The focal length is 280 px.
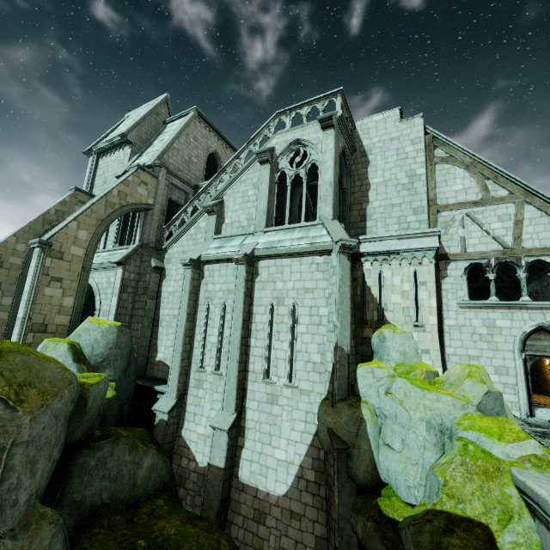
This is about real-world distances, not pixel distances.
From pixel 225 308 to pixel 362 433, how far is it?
23.6ft

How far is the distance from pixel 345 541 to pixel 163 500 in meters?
6.01

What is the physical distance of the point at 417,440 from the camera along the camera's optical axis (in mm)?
6613

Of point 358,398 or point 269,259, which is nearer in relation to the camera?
point 358,398

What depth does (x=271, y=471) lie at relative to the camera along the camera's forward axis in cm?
948

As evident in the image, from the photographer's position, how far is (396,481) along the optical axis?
6820 mm

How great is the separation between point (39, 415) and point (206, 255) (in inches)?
328

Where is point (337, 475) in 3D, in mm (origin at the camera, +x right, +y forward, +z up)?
(1828, 8070, -5889)

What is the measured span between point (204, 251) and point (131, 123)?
555 inches

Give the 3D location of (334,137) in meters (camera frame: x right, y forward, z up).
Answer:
(2.62, 12.07, 6.02)

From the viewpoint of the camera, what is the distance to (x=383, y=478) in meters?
7.42

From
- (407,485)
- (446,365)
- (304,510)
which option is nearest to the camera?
(407,485)

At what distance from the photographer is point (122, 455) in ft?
29.8

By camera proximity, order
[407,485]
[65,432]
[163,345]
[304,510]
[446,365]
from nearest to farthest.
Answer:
[407,485]
[65,432]
[304,510]
[446,365]
[163,345]

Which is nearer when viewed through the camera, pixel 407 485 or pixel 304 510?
pixel 407 485

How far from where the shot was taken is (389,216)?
13.2 m

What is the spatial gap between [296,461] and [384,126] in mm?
15653

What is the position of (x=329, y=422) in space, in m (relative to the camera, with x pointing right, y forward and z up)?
(1.72, 8.65, -4.64)

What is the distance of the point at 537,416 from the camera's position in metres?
10.2

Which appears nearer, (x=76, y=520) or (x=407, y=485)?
(x=407, y=485)

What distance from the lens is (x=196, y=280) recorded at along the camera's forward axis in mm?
13172

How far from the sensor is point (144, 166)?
17.3 m

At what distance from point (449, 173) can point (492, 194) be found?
2.04 m
